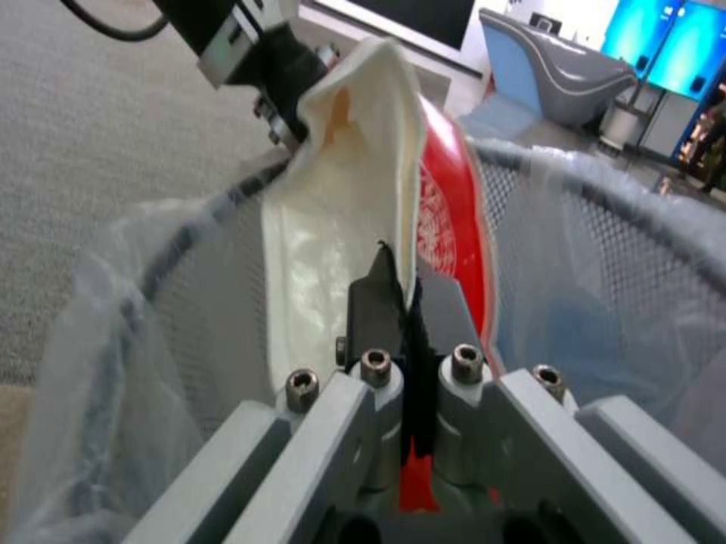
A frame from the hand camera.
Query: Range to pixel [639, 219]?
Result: 17.3 centimetres
